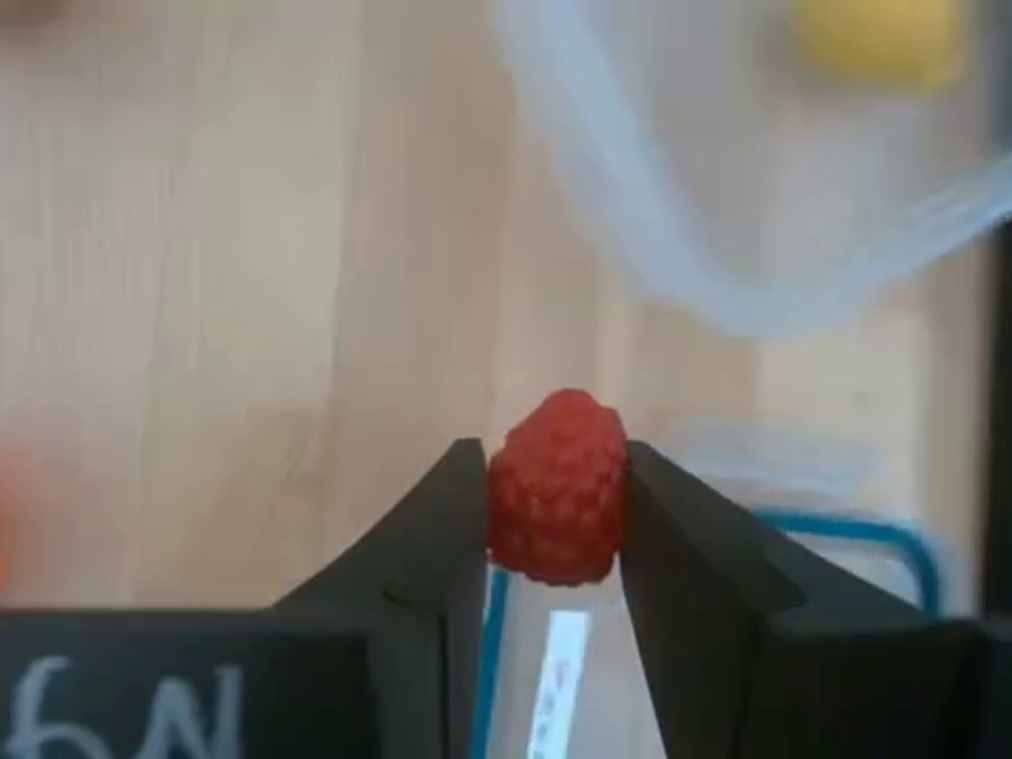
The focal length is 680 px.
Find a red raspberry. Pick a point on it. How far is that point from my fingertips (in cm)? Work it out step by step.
Where the fingertips would meet: pixel (547, 488), depth ≈ 10.9 cm
Red raspberry: pixel (555, 471), depth ≈ 9.8 cm
Ahead = object depth − fingertip depth = 9.8 − 10.9 = -1.1 cm
Right of the fingertips ≈ 0.0 cm
Down from the fingertips ≈ -0.4 cm
Straight-line distance = √(ahead² + right² + down²) = √((-1.1)² + 0.0² + (-0.4)²) = 1.2 cm
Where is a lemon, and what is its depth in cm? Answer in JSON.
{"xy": [892, 43], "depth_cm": 20.7}
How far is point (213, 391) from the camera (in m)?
0.188
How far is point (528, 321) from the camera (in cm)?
21.1
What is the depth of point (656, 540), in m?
0.083
